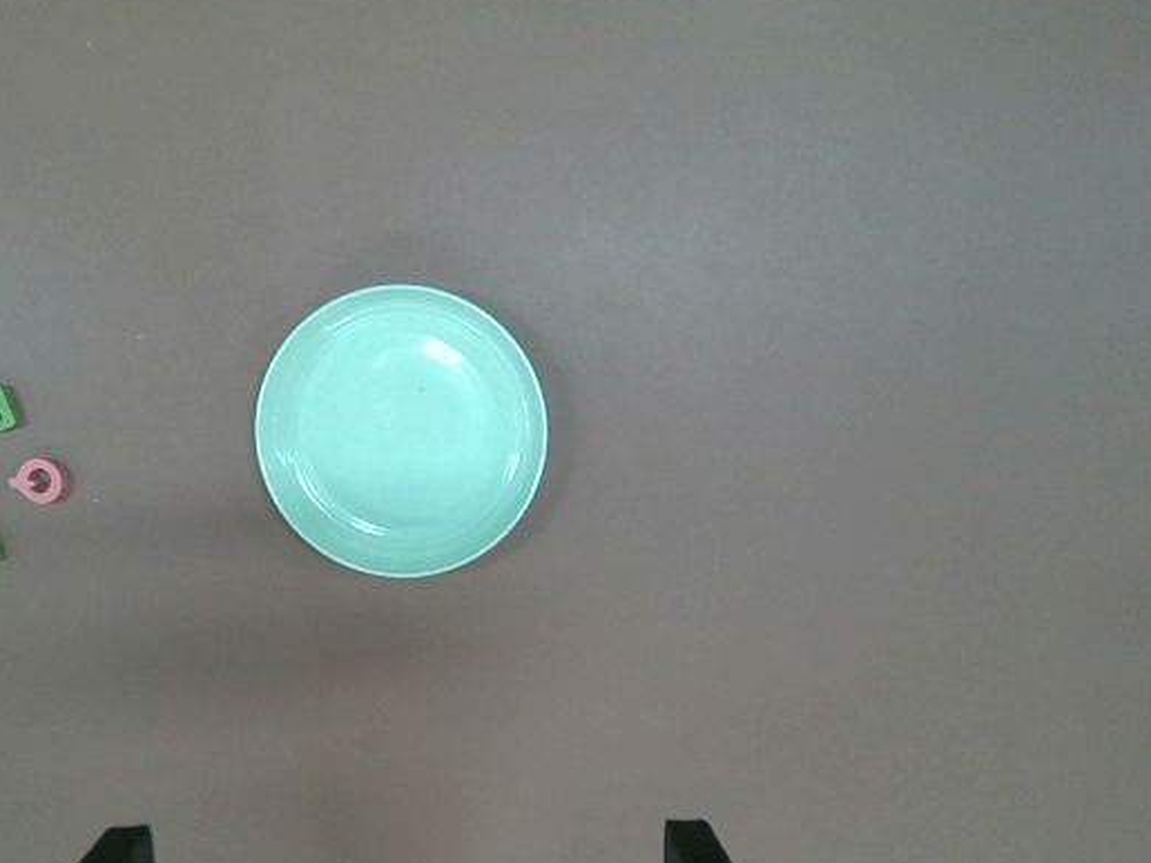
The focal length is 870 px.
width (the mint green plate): 19.6 cm
